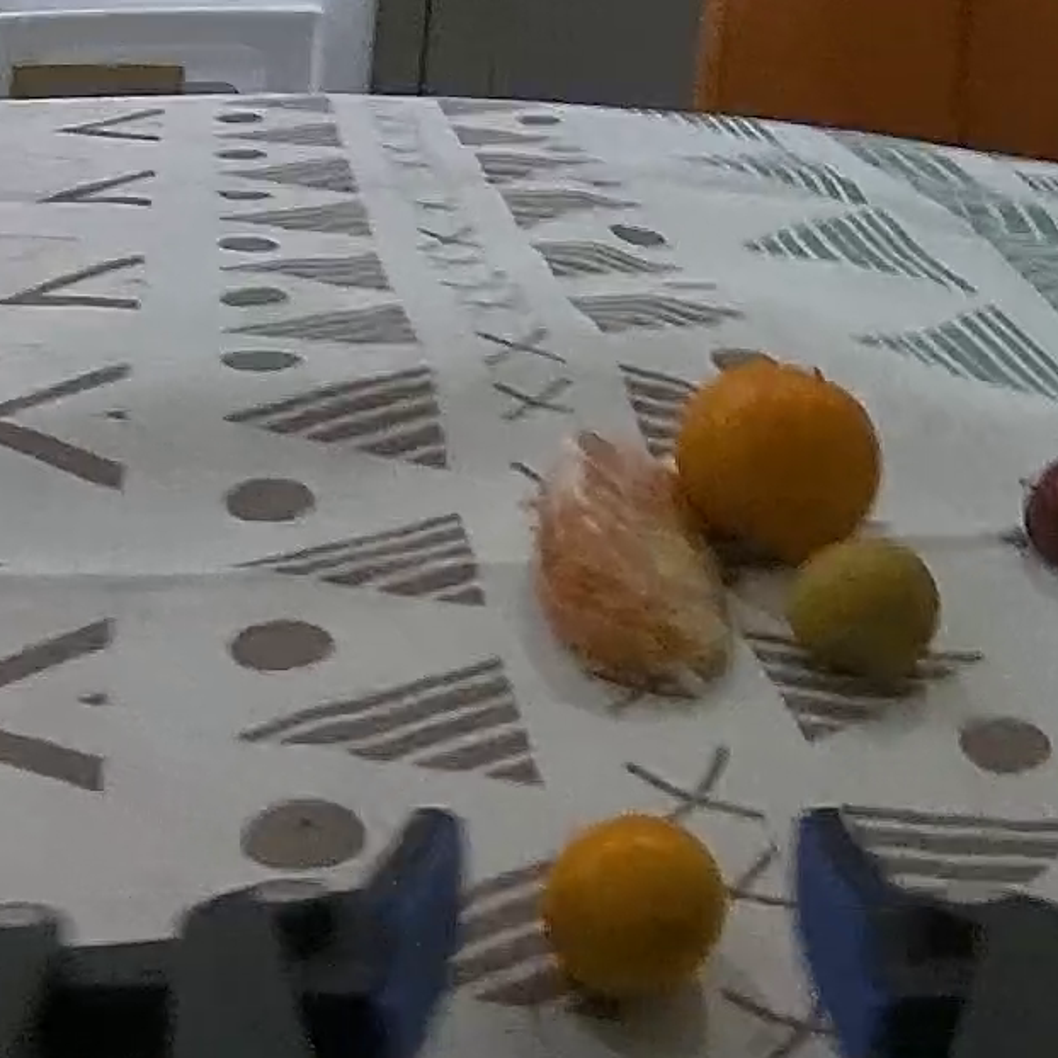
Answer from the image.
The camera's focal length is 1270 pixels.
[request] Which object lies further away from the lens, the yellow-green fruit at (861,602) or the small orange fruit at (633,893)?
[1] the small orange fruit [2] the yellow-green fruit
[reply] 2
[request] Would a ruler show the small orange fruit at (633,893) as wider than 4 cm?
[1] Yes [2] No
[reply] 2
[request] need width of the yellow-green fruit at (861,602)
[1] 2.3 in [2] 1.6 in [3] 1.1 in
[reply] 3
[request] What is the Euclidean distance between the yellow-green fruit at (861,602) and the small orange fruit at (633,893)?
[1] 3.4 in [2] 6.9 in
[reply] 1
